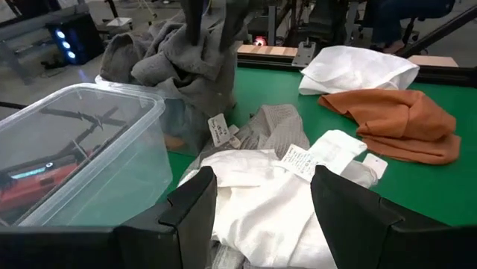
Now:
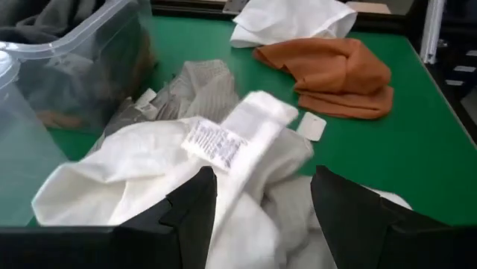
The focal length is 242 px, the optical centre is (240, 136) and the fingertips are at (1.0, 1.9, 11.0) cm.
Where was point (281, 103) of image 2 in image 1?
[353, 139]
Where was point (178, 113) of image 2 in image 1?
[257, 145]
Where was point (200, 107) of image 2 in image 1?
[275, 141]
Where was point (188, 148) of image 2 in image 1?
[283, 165]
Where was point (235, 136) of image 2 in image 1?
[319, 159]
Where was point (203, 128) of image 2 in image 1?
[294, 151]
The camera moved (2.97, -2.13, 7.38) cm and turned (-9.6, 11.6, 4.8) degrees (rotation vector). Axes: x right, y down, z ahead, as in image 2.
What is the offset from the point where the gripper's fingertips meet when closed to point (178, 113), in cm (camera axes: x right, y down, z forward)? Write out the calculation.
Match in image 1: (257, 145)
Lens distortion: small
With the camera's turn undone = (257, 145) rotated by (9.6, -11.6, -4.8) degrees = (207, 105)
Disparity in x = 207 - 178 = 29 px
Pixels from centre = 207 - 240 = -33 px
Depth = (focal length * move right - pixels from centre * move ahead) / disparity = (242 * 2.97 - (-33) * 7.38) / 29 = (718.74 - (-243.54)) / 29 = 962.28 / 29 = 33.2 cm
Right of the camera = (x - centre x) * depth / focal length = (178 - 240) * 33.2 / 242 = -8.5 cm
Down from the camera = (y - centre y) * depth / focal length = (113 - 136) * 33.2 / 242 = -3.2 cm
From the fingertips = (right, down, depth) - fingertips = (-8.5, -3.2, 33.2) - (1.0, 1.9, 11.0) = (-9.5, -5.1, 22.2) cm
Between the fingers? no
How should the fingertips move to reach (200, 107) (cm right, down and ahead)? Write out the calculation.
Match in image 1: (275, 141)
Lens distortion: small
With the camera's turn undone = (275, 141) rotated by (9.6, -11.6, -4.8) degrees = (224, 99)
Disparity in x = 224 - 200 = 24 px
Pixels from centre = 224 - 240 = -16 px
Depth = (focal length * move right - pixels from centre * move ahead) / disparity = (242 * 2.97 - (-16) * 7.38) / 24 = (718.74 - (-118.08)) / 24 = 836.82 / 24 = 34.9 cm
Right of the camera: about -5.9 cm
Down from the camera: about -4.3 cm
From the fingertips = (right, down, depth) - fingertips = (-5.9, -4.3, 34.9) - (1.0, 1.9, 11.0) = (-6.9, -6.2, 23.9) cm
Between the fingers? no
